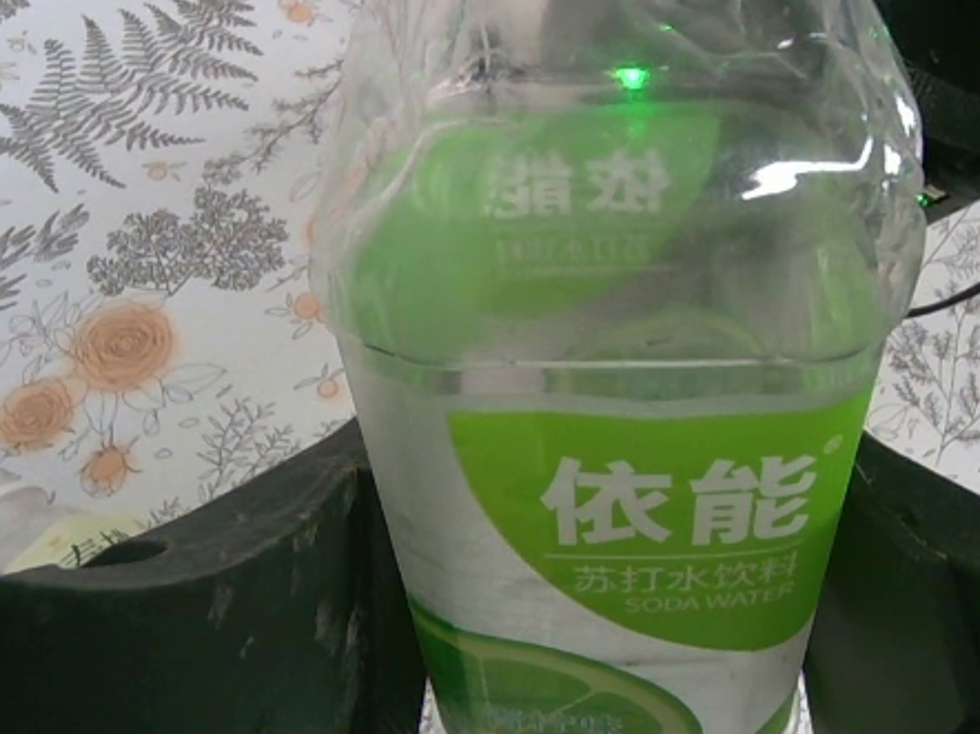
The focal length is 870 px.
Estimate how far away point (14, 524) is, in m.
0.31
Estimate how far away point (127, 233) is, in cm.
39.8
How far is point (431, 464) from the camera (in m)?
0.08
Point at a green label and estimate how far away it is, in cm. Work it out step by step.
Pixel: (688, 528)
Edges: (503, 536), (837, 518)
Span in pixels = sqrt((837 - 503)^2 + (536 - 518)^2) = 334 px
True span ≈ 3.5 cm
Depth = focal length * true span / span in pixels = 870 * 3.5 / 334 = 9.1 cm
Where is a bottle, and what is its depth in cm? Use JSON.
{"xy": [619, 218], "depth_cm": 7.3}
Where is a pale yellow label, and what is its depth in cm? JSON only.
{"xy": [76, 528], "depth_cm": 28.9}
